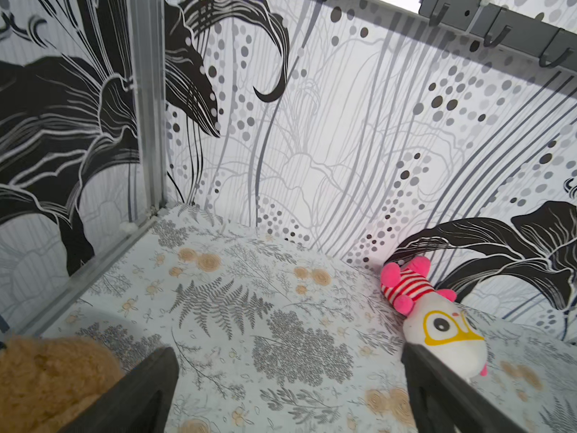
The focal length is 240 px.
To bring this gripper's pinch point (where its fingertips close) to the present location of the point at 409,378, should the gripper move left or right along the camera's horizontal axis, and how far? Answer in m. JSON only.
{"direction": "right", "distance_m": 0.046}

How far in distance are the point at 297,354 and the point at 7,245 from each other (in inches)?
15.62

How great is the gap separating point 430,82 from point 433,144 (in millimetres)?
90

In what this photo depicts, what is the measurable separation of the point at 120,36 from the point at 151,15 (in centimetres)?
5.9

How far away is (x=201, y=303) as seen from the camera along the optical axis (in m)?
0.37

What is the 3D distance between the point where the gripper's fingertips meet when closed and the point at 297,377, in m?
0.29

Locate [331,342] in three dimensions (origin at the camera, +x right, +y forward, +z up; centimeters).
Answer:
(6.7, 38.6, -18.7)

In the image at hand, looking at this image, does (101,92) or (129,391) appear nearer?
(129,391)

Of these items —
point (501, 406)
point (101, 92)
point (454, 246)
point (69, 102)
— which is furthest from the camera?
point (454, 246)

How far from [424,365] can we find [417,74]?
15.83 inches

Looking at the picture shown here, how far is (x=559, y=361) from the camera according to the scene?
497mm

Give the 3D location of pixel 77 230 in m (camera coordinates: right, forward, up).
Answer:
(-0.338, 0.385, -0.022)

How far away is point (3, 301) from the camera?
0.31 metres

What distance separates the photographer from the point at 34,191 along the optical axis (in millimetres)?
308

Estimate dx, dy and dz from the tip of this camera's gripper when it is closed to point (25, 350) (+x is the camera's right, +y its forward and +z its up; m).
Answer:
(-0.211, 0.098, -0.050)

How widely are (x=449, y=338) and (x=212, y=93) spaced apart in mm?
533

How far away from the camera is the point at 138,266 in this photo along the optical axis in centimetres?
38.7

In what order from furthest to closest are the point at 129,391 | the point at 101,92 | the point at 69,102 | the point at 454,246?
the point at 454,246, the point at 101,92, the point at 69,102, the point at 129,391

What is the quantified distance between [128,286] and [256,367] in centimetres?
21.8

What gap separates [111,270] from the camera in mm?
371

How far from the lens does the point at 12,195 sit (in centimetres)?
28.5

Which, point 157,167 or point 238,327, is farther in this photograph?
point 157,167

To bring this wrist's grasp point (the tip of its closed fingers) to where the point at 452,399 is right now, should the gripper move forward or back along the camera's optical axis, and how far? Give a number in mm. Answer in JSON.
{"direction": "back", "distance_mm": 28}

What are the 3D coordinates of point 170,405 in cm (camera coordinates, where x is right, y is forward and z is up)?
(-4.4, 9.0, -6.6)

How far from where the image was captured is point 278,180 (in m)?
0.49

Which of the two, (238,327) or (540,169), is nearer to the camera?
(238,327)

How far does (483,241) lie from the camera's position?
476 millimetres
